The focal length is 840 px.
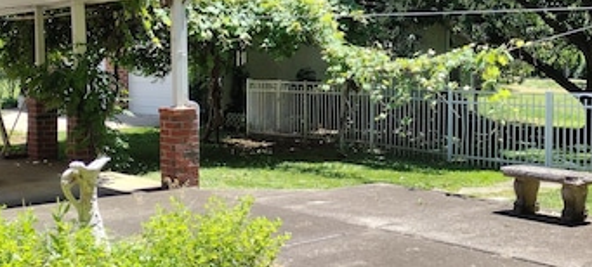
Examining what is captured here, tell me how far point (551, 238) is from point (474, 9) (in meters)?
9.04

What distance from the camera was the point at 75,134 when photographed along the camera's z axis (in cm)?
1087

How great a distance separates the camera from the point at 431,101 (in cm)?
1363

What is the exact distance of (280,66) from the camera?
19397mm

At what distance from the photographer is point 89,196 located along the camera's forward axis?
480 cm

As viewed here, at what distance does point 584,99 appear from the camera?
1205cm

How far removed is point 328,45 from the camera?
13.6 m

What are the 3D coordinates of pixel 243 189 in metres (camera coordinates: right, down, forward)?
(-0.64, 0.70, 10.55)

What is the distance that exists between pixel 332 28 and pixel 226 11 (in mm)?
1831

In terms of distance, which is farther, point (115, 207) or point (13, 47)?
point (13, 47)

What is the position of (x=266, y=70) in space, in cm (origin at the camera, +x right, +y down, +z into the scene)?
(-68, -147, 1955)

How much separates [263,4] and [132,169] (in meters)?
3.29

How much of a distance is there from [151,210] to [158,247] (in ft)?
14.6

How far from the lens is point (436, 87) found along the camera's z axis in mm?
13047

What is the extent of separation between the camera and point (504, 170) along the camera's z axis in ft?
28.3

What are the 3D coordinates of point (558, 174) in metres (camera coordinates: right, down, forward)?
(2.57, 0.40, 8.16)

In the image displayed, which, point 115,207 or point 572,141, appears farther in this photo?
point 572,141

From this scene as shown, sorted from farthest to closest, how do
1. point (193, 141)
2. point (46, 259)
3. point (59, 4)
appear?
point (59, 4) > point (193, 141) > point (46, 259)

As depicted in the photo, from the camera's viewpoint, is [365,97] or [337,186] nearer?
[337,186]

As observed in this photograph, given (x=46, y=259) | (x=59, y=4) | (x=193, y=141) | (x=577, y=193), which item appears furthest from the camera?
(x=59, y=4)

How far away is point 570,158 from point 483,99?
1.73 m

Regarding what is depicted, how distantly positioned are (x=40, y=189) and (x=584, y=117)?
24.4 feet

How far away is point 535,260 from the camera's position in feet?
21.6
